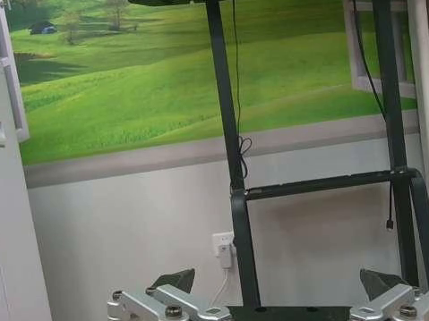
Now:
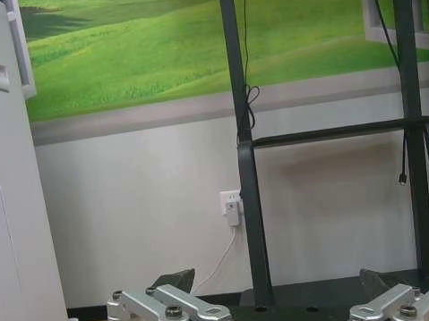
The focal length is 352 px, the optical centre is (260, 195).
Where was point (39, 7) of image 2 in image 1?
[34, 53]
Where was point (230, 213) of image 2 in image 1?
[223, 255]
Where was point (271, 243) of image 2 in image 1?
[263, 283]
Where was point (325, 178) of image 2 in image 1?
[315, 220]
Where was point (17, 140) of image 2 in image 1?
[12, 194]
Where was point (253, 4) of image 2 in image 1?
[245, 54]
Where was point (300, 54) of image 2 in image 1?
[290, 101]
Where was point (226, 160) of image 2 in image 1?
[218, 203]
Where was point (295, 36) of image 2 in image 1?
[285, 84]
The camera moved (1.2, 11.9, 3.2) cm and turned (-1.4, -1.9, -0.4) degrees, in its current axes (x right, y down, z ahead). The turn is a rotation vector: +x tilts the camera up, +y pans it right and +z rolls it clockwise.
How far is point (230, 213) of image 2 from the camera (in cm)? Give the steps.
Same point in image 1: (223, 255)
Lens distortion: small
Corrected for the turn = (223, 255) rotated by (1.4, 1.9, 0.4) degrees = (234, 246)
Shift in y = 246 - 213 = 33 px
Pixels from centre = 246 - 195 = 51 px
Depth = (focal length * move down - pixels from centre * move ahead) / shift = (352 * 11.9 - 51 * 3.2) / 33 = (4188.8 - 163.2) / 33 = 4025.6 / 33 = 122.0 cm
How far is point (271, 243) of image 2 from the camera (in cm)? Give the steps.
Same point in image 1: (263, 283)
Lens distortion: small
Corrected for the turn = (263, 283) rotated by (1.4, 1.9, 0.4) degrees = (274, 274)
Shift in y = 274 - 243 = 31 px
Pixels from centre = 274 - 195 = 79 px
Depth = (focal length * move down - pixels from centre * move ahead) / shift = (352 * 11.9 - 79 * 3.2) / 31 = (4188.8 - 252.8) / 31 = 3936 / 31 = 127.0 cm
